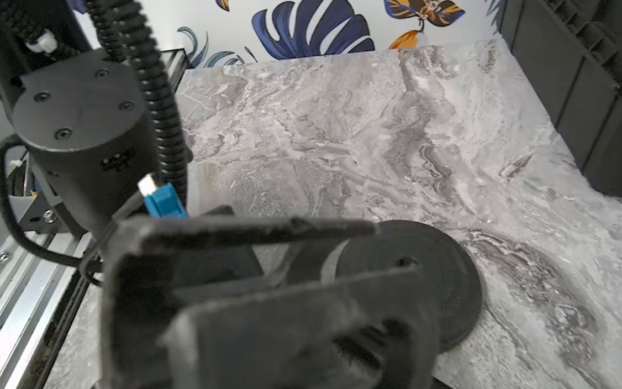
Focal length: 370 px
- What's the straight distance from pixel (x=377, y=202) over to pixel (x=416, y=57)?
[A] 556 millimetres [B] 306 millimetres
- B
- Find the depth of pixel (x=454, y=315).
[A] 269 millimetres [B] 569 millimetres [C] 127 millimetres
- A
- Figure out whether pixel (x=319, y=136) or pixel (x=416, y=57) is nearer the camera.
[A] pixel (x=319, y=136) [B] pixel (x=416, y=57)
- A
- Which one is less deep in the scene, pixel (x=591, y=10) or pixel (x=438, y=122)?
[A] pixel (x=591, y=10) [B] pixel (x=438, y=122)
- A
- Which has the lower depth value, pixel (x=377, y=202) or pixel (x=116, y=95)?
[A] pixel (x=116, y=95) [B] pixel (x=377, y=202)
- A
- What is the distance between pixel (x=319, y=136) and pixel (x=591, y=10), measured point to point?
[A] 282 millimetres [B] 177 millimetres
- A
